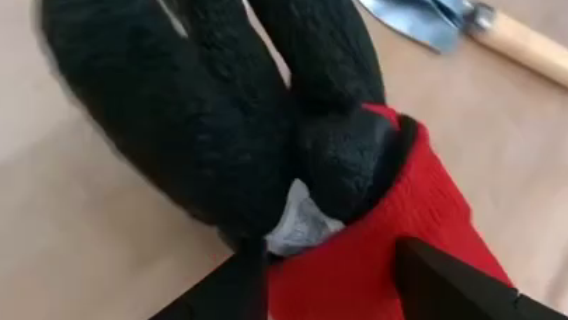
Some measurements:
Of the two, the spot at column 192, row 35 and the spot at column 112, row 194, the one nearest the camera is the spot at column 192, row 35.
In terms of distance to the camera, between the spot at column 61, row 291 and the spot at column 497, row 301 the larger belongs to the spot at column 61, row 291.
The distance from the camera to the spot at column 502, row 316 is 6.5 cm.
